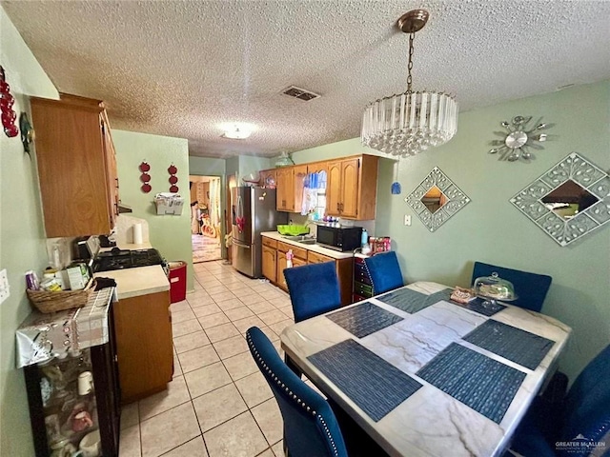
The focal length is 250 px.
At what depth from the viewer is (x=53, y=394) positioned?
1.25 metres

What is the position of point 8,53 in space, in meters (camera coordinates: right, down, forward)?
(-1.40, -0.82, 1.16)

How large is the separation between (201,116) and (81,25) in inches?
54.5

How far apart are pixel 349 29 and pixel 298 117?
1445 mm

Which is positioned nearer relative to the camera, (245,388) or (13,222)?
(13,222)

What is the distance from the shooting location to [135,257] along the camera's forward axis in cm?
243

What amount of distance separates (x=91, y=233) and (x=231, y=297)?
255 cm

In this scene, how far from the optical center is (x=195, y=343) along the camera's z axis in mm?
2600

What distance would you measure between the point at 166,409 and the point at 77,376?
29.9 inches

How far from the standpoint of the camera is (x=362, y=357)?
4.08 feet

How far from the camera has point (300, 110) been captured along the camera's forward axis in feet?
8.05

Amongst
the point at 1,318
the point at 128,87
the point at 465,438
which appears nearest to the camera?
the point at 465,438

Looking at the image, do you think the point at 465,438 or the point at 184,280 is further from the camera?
the point at 184,280

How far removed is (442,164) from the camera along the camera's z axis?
2.60m

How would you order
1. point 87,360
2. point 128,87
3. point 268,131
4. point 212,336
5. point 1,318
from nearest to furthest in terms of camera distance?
1. point 1,318
2. point 87,360
3. point 128,87
4. point 212,336
5. point 268,131

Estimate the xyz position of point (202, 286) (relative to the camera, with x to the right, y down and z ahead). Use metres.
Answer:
(-1.77, 0.99, 4.25)

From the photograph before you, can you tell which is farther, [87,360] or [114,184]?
[114,184]

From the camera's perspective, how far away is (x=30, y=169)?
1270 mm

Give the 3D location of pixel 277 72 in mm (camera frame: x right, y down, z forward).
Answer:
(-188, -1077, 1704)

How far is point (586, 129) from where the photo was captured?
1.79 m

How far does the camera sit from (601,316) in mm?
1775

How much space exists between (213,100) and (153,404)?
2.49 metres

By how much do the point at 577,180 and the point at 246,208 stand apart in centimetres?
410
